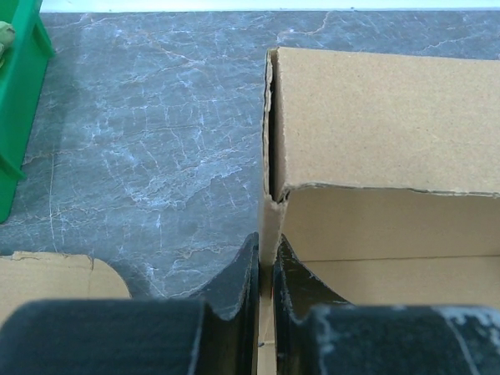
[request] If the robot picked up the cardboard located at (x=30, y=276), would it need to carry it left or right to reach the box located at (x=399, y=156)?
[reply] right
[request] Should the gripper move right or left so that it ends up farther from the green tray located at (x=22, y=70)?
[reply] right
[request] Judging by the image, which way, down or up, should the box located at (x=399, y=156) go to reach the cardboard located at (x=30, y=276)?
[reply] down
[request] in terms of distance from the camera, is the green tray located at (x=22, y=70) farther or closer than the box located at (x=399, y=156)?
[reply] farther
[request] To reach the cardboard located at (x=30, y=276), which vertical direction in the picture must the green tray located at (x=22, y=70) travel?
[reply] down
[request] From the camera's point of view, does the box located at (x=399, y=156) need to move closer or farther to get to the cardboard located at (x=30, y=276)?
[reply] farther
